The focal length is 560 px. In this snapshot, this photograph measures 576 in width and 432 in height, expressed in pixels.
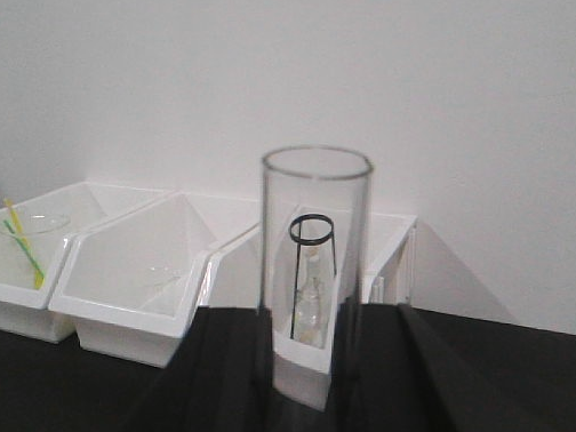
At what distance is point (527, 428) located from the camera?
74 mm

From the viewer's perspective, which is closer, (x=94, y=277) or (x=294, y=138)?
(x=94, y=277)

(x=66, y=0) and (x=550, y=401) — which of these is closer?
(x=550, y=401)

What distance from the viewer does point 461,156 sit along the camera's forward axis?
592mm

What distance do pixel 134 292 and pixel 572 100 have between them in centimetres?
49.9

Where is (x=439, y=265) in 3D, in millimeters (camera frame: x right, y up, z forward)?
(170, -56, 637)

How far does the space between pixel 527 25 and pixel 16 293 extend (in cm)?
56.5

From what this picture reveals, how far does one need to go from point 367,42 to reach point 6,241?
471 millimetres

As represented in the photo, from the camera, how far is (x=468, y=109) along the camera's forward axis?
575mm

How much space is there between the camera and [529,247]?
0.591 m

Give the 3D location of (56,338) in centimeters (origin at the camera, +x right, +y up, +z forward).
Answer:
(-24.0, -12.8, 60.6)

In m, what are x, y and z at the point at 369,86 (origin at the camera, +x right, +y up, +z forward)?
(0.089, 0.141, 0.608)

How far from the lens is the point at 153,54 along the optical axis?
27.73 inches

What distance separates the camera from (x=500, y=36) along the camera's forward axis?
544mm

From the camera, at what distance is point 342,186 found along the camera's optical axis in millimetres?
111

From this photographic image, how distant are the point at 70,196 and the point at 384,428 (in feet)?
2.472

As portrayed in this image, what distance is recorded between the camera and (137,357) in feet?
1.845

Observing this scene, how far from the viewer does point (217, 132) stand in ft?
2.298

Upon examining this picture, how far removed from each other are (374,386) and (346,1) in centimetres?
56.0

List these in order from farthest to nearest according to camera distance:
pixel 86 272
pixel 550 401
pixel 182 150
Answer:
1. pixel 182 150
2. pixel 86 272
3. pixel 550 401

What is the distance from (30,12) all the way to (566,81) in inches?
26.18

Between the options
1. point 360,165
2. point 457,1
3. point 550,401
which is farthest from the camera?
point 457,1

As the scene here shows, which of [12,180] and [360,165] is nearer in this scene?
[360,165]
